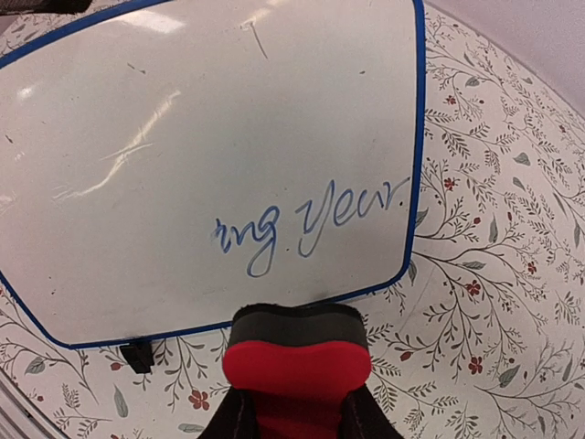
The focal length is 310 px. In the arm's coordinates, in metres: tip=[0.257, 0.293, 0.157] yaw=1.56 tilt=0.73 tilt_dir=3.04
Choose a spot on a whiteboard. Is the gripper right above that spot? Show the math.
Whiteboard: at (210, 157)
Going straight down, the gripper lands at: (298, 377)
Error right in the image ~ -0.039 m
Error up in the image ~ 0.095 m
Image right, in the arm's axes = (cos(yaw), sin(yaw)) = (cos(1.56), sin(1.56)) = (0.011, 1.000)
Image up, in the arm's axes = (-sin(yaw), cos(yaw)) = (-1.000, 0.011)
Move = error right * image right + error up * image up = -0.039 * (0.011, 1.000) + 0.095 * (-1.000, 0.011) = (-0.095, -0.038) m
Target = tip + move = (0.257, 0.293) + (-0.095, -0.038) = (0.162, 0.255) m
Distance to move = sqrt((-0.095)**2 + (-0.038)**2) = 0.102 m
Lined up (within 0.02 m)? 0.102 >= 0.02, so no
